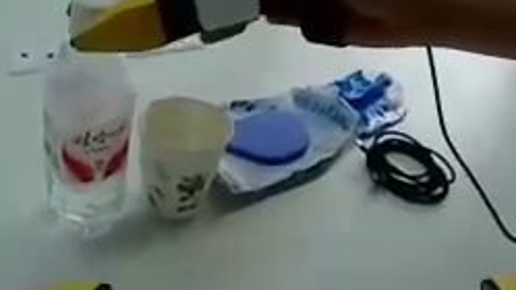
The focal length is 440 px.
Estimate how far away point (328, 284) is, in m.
0.32
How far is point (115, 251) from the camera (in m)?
0.28
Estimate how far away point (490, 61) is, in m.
1.12
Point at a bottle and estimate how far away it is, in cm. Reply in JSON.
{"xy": [88, 88], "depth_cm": 23.1}
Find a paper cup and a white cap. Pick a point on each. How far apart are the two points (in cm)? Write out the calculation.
Paper cup: at (185, 131), depth ≈ 31.8 cm
White cap: at (92, 5), depth ≈ 20.9 cm
Offset in the image plane ≈ 7.9 cm
Depth offset = 31.8 − 20.9 = 10.9 cm
Straight-line distance = √(offset in the image plane² + depth offset²) = √(7.9² + 10.9²) = 13.5 cm
